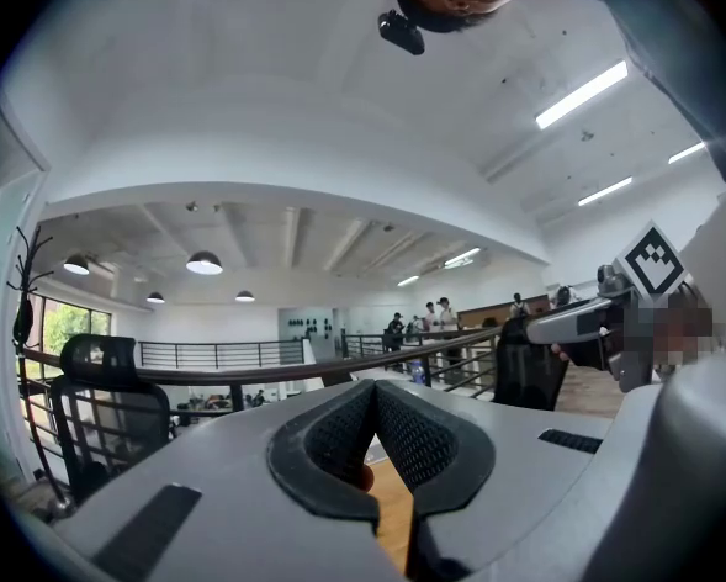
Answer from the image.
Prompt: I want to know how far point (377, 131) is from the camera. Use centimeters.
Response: 174.3 centimeters

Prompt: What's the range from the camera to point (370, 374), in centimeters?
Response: 481.8 centimeters

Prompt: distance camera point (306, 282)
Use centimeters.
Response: 635.0 centimeters

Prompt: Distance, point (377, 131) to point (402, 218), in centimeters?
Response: 119.7 centimeters

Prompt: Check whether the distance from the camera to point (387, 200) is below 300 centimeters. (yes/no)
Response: Yes

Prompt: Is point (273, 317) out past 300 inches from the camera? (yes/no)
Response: No

